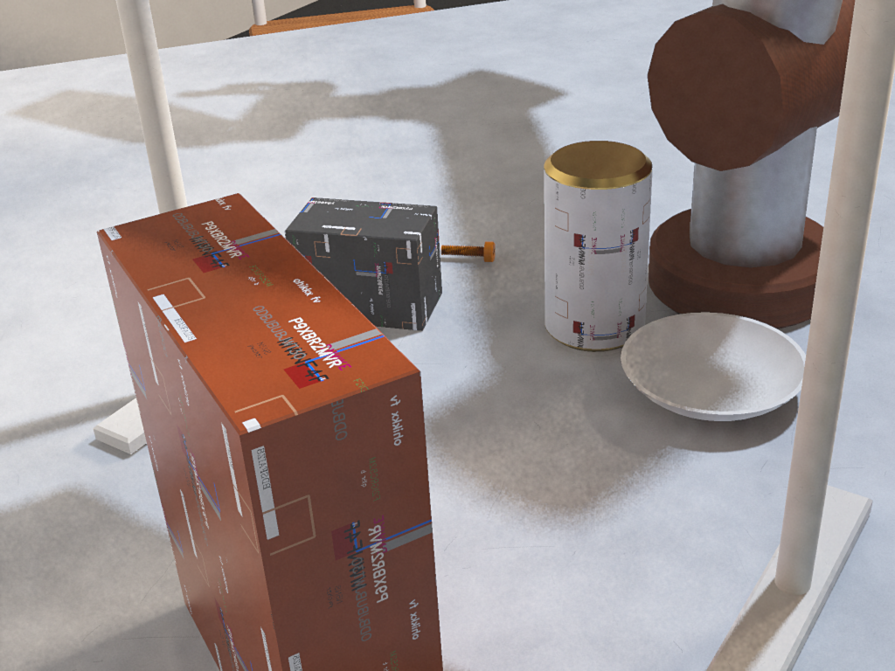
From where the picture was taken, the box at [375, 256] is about 754 mm away.
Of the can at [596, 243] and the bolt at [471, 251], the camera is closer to the can.
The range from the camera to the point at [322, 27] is 1363 mm.
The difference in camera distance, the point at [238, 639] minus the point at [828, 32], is -225 mm.
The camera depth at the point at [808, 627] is 525 mm.
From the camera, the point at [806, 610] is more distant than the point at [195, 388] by 154 mm.
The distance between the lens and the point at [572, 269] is 714 mm.
